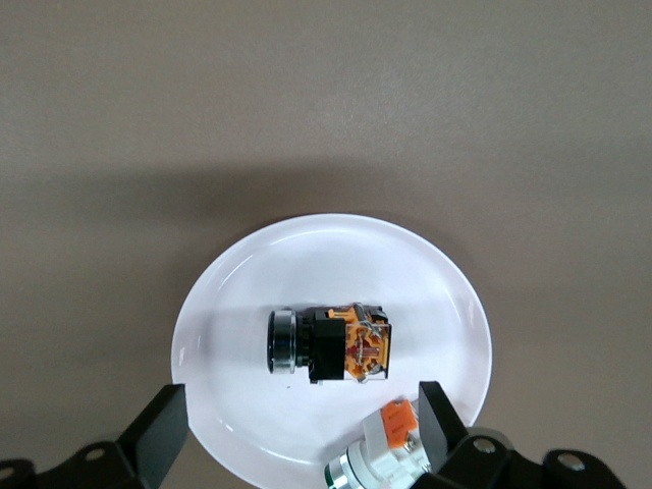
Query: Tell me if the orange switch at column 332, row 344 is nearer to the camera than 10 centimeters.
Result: no
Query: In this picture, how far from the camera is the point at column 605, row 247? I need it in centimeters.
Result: 23.2
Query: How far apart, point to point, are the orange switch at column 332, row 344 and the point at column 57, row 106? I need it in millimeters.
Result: 194
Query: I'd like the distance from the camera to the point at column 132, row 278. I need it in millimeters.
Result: 231
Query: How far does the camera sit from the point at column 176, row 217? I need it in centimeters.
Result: 22.3
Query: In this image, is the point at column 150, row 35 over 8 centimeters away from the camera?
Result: yes
